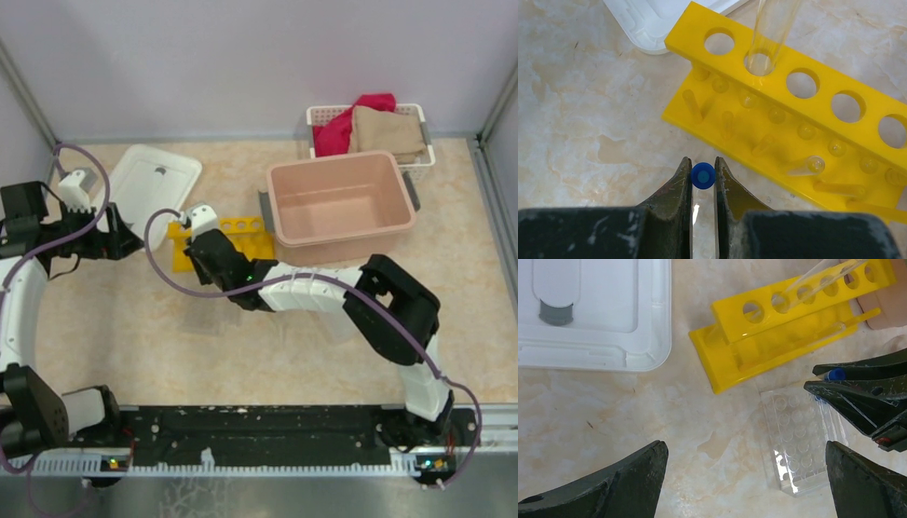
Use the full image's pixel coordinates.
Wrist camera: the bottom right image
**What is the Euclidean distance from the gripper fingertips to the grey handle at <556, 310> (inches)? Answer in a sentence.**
Measured at the fingertips, my distance to the grey handle at <556, 310> is 9.9 in.

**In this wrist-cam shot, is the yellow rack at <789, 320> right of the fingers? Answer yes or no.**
Yes.

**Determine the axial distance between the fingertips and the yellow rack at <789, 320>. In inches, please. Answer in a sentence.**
Moving straight along its axis, the tool tip reaches the level of the yellow rack at <789, 320> after 6.4 in.

